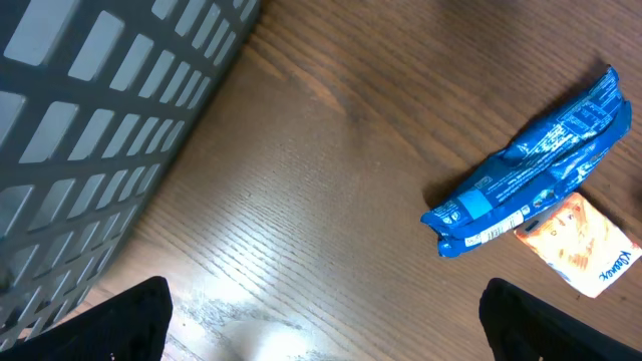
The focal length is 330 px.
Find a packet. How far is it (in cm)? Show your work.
Location: (534, 171)
Edges: (513, 143), (557, 202)
Size in pixels = √((557 - 513)² + (202 - 143)²) = 74 px
Actual size ≈ 5.7 cm
Distance = focal length · actual size / size in pixels = 330 · 5.7 / 74 = 25.4 cm
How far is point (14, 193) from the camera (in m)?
0.12
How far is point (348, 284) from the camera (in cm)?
29.0
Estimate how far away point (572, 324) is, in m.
0.07
